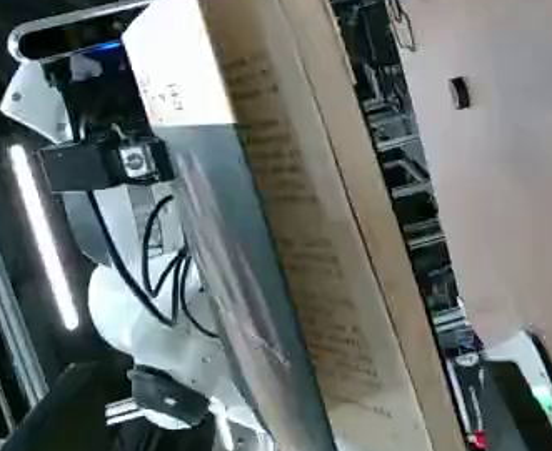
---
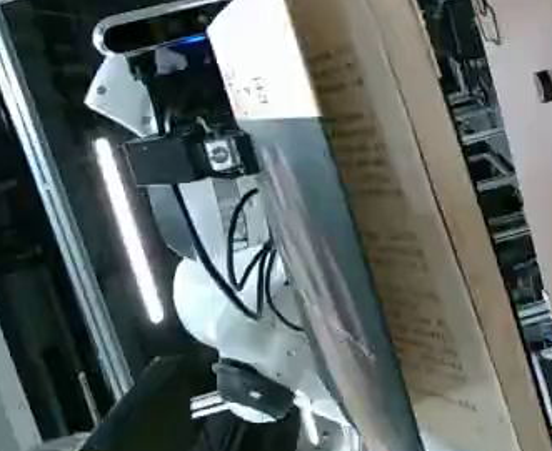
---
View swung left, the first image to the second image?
yes
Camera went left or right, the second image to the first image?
right
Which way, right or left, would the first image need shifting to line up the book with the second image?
right
